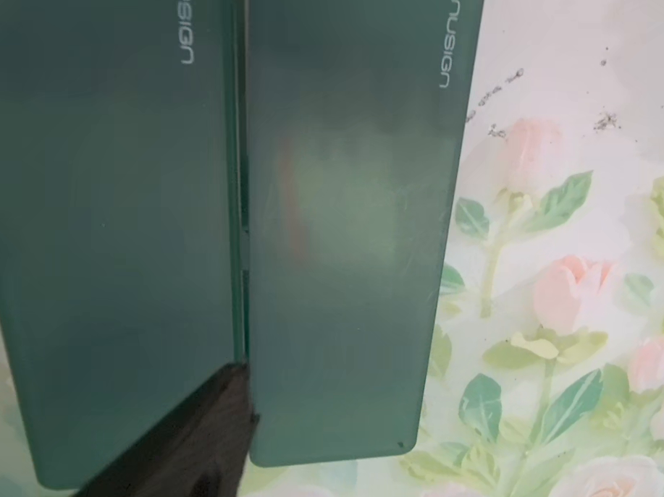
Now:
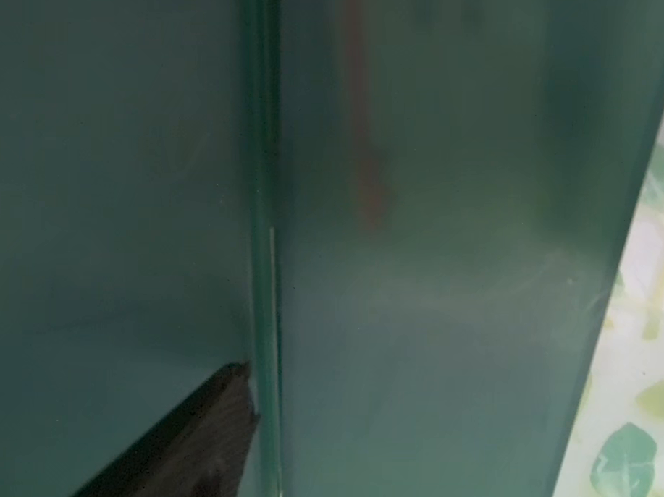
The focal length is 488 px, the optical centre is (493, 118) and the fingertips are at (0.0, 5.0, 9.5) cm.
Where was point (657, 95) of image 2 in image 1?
[449, 190]
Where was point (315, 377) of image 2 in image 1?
[269, 356]
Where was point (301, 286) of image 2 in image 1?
[260, 302]
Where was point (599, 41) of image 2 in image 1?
[417, 164]
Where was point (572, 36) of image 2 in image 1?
[402, 163]
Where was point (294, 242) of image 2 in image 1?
[255, 278]
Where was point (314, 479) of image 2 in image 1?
[271, 424]
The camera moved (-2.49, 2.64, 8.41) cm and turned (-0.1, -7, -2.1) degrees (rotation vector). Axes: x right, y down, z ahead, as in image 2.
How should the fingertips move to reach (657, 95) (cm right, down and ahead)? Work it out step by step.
In image 1: (449, 190)
Lens distortion: small
With the camera's turn undone = (449, 190) rotated by (0.1, 7, 2.1) degrees = (506, 188)
Disparity in x = 506 − 657 = -151 px
Pixels from centre = 506 − 493 = 13 px
Depth = (focal length × move right − pixels from centre × move ahead) / disparity = (488 × (-2.49) − 13 × 8.41) / (-151) = (-1215.12 − 109.33) / (-151) = -1324.45 / (-151) = 8.8 cm
Right of the camera = (x − centre x) × depth / focal length = (657 − 493) × 8.8 / 488 = 3.0 cm
Down from the camera = (y − centre y) × depth / focal length = (95 − 118) × 8.8 / 488 = -0.4 cm
From the fingertips = (right, down, depth) − fingertips = (3.0, -0.4, 8.8) − (0.0, 5.0, 9.5) = (3.0, -5.4, -0.7) cm
Would the fingertips close on that exact spot? no
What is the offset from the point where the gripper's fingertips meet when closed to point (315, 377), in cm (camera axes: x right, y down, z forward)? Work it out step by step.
In image 1: (269, 356)
Lens distortion: small, but non-square pixels can throw off triangulation
Estimated depth ≈ 10.4 cm
Right of the camera ≈ -3.8 cm
Down from the camera ≈ 5.2 cm
From the fingertips = (right, down, depth) − fingertips = (-3.8, 5.2, 10.4) − (0.0, 5.0, 9.5) = (-3.8, 0.2, 0.9) cm
Would the fingertips close on that exact spot? maybe
